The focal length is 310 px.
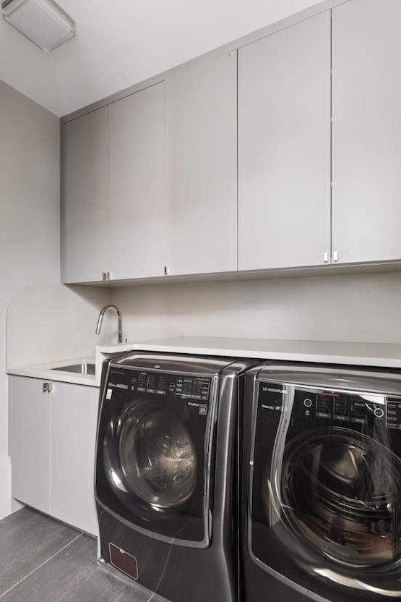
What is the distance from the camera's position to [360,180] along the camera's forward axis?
1302 millimetres

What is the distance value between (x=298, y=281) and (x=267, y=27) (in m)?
1.24

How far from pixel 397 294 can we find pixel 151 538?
1.59 metres

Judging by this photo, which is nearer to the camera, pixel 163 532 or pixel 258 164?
pixel 163 532

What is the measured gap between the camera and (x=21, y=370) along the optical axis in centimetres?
185

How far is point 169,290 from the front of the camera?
2.28 m

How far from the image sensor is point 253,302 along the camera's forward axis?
197cm

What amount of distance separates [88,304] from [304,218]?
1.75m

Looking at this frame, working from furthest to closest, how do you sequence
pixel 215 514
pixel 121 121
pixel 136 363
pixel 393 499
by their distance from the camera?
pixel 121 121
pixel 136 363
pixel 215 514
pixel 393 499

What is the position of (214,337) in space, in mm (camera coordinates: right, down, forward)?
(90, 240, 2025)

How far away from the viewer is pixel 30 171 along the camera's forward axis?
206 cm

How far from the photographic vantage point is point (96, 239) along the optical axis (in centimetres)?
205

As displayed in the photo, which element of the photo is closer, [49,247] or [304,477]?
[304,477]

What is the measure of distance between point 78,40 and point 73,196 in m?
0.85

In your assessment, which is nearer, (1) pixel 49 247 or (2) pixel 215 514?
(2) pixel 215 514

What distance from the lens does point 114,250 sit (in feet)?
6.47

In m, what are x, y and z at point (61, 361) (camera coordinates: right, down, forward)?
(-0.97, 0.42, 2.17)

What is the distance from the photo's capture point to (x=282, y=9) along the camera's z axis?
56.4 inches

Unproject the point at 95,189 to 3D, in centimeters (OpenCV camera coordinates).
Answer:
(-68, -72, 206)

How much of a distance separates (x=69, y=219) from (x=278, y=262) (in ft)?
4.96

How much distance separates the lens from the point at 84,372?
2.21 metres

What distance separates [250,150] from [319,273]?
2.38 ft

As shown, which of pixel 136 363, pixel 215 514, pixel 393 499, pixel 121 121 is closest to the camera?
pixel 393 499
